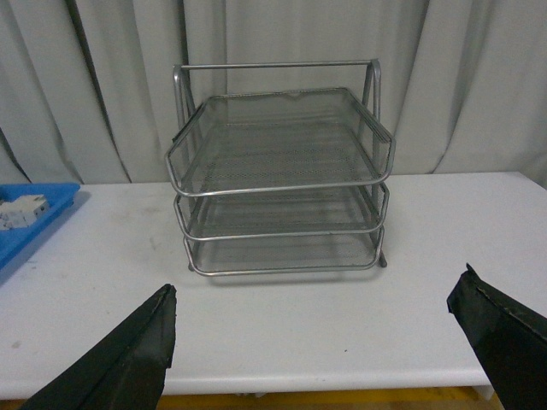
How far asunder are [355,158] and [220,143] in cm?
28.0

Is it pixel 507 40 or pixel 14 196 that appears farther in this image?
pixel 14 196

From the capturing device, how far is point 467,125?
679mm

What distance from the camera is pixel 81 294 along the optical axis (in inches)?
18.84

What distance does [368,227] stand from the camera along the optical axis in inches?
17.56

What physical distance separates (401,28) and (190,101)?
395 millimetres

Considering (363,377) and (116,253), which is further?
(116,253)

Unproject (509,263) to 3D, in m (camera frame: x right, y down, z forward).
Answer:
(0.352, 0.081, 0.503)

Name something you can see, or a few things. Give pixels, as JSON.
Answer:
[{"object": "three-tier rack", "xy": [281, 183]}]

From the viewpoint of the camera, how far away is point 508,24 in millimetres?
575

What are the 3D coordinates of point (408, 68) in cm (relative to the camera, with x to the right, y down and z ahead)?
(24.7, -25.9, 62.3)

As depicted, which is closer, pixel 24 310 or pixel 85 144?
pixel 24 310

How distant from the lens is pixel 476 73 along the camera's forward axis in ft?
2.039

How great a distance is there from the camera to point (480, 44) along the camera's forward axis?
23.51 inches

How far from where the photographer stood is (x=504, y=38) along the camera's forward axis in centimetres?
58.8

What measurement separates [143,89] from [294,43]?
0.953 ft

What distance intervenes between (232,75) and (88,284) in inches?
16.87

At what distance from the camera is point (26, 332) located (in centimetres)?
42.6
